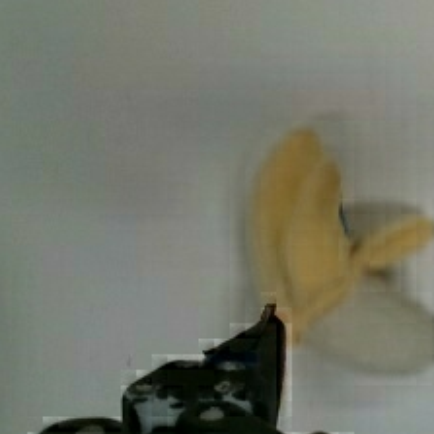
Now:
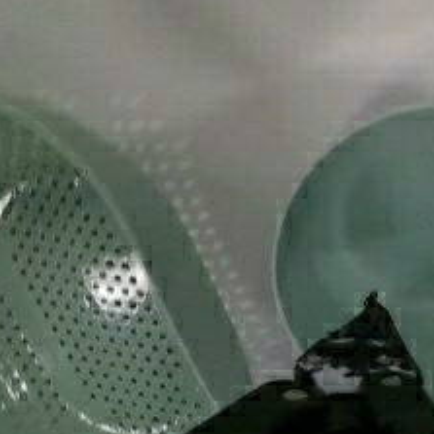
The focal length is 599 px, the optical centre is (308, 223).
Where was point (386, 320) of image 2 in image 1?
on the gripper
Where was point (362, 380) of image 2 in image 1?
on the gripper
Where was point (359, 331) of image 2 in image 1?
on the gripper
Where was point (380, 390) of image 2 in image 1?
on the gripper
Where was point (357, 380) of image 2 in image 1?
on the gripper
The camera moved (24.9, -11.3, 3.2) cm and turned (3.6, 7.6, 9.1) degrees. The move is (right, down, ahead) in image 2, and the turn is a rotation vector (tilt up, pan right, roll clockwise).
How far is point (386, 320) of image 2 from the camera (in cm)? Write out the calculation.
Same point in image 1: it moves with the camera, so can't triangulate
Depth ≈ 14.9 cm
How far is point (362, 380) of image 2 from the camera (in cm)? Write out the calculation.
Same point in image 1: it moves with the camera, so can't triangulate
Depth ≈ 11.3 cm
